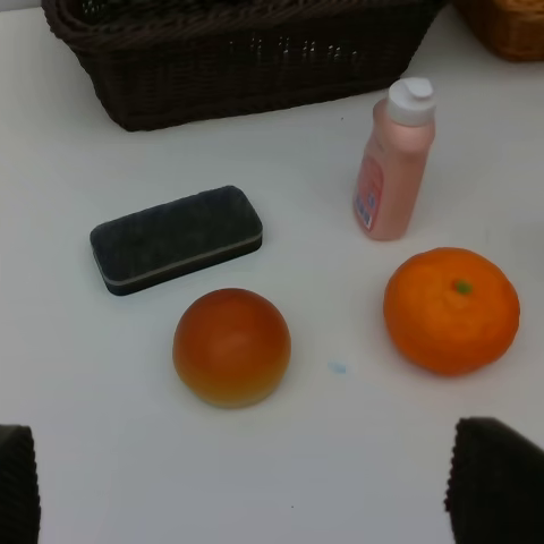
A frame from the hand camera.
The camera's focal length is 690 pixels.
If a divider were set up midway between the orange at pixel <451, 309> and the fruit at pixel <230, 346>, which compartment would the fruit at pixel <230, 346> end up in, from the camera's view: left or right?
left
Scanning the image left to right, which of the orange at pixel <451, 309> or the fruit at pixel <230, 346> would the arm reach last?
the orange
